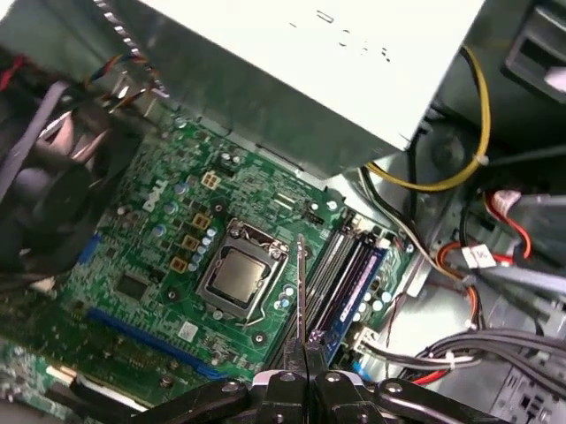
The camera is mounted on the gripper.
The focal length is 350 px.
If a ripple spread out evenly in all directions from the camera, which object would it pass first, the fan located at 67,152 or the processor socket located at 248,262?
the fan
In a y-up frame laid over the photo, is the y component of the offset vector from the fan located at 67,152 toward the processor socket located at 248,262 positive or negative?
negative
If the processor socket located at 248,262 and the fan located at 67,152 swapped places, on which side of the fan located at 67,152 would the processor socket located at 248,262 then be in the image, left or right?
left
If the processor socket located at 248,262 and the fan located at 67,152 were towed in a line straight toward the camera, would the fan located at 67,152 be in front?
yes
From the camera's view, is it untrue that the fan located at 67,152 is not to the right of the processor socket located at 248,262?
no
